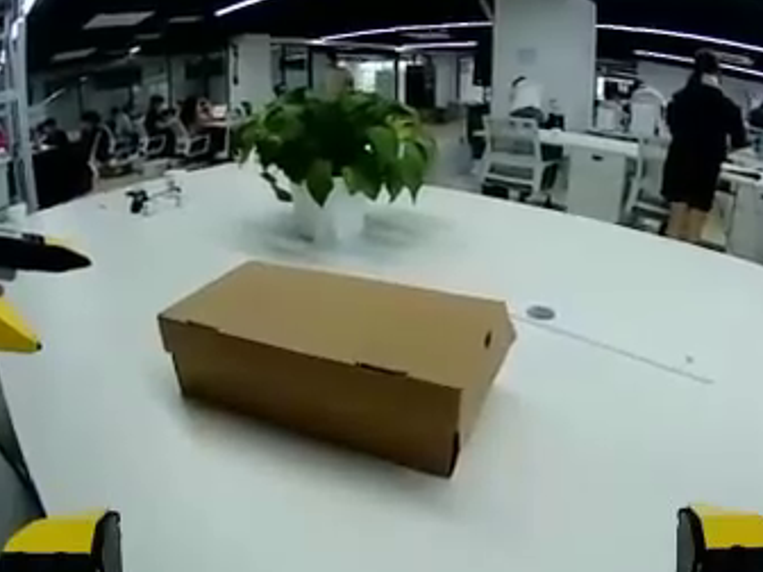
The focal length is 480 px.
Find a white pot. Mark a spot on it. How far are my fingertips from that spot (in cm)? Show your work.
Where the fingertips would meet: pixel (436, 502), depth ≈ 12.8 cm
White pot: pixel (332, 223), depth ≈ 88.3 cm
Ahead = object depth − fingertip depth = 88.3 − 12.8 = 75.5 cm
Right of the fingertips ≈ -13.1 cm
Down from the fingertips ≈ -21.3 cm
Distance = √(ahead² + right² + down²) = √(75.5² + (-13.1)² + (-21.3)²) = 79.5 cm
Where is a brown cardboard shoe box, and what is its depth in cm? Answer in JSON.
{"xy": [373, 366], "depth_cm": 34.9}
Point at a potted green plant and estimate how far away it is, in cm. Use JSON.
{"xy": [346, 150], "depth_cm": 79.9}
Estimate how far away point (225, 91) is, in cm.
576.9
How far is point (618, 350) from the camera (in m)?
0.540
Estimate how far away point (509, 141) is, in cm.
342.8
